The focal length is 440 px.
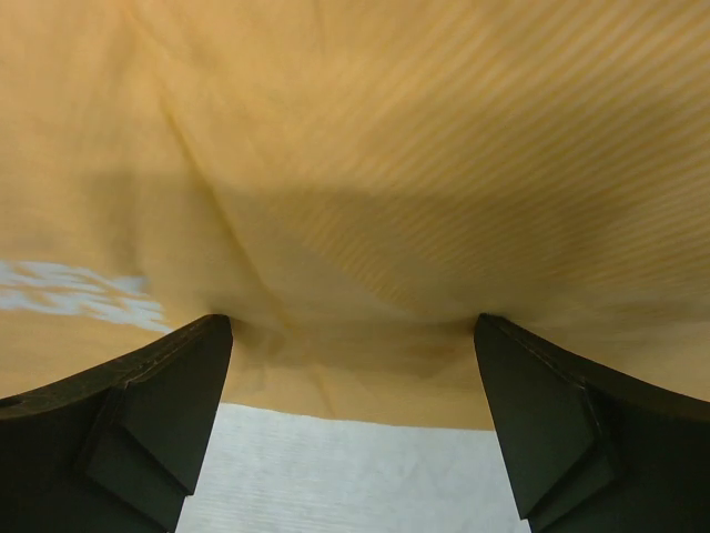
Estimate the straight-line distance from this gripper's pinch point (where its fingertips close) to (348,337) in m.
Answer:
0.010

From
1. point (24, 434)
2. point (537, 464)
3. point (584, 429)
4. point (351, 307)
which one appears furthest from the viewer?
point (351, 307)

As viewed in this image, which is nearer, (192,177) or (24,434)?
(24,434)

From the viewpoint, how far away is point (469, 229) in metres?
0.112

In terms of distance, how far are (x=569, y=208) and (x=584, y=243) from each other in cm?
1.3

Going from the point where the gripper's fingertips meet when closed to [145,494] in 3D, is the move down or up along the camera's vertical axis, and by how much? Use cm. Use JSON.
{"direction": "down", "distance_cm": 2.8}

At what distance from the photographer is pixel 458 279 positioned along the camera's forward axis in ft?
0.417

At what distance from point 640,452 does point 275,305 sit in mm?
108

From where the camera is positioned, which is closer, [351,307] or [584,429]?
[584,429]

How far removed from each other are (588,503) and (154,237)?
12.5 centimetres

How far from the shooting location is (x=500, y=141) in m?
0.094

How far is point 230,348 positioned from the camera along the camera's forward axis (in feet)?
0.512

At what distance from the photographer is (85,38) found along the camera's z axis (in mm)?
88

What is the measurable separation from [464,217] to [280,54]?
0.187ft

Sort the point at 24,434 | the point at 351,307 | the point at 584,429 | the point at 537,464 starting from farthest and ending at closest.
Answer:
the point at 351,307
the point at 537,464
the point at 584,429
the point at 24,434

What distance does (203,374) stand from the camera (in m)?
0.125

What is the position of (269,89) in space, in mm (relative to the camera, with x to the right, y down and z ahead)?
(-19, -39, 92)

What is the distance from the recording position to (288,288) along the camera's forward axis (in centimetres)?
13.7

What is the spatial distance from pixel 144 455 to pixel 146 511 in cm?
1.2

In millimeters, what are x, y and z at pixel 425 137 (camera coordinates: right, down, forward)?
(15, -30, 95)

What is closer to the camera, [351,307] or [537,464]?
[537,464]

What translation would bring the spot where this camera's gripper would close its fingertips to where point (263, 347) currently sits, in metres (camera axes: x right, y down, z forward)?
(-0.034, 0.010, 0.021)

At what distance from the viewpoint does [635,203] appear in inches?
4.06

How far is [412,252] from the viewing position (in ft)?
0.395

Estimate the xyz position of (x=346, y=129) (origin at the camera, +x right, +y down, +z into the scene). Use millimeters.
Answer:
(-2, -32, 96)

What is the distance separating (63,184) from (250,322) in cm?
7.2

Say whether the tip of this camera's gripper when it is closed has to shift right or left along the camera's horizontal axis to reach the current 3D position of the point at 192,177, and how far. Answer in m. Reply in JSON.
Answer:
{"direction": "left", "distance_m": 0.039}
